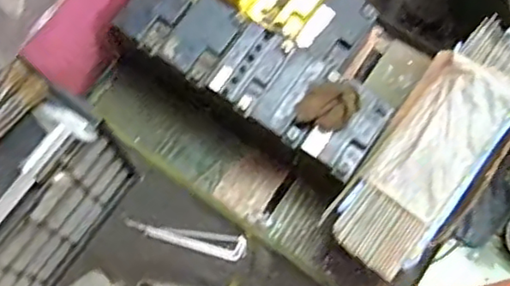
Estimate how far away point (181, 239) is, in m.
0.800
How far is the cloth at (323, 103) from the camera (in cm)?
74.1
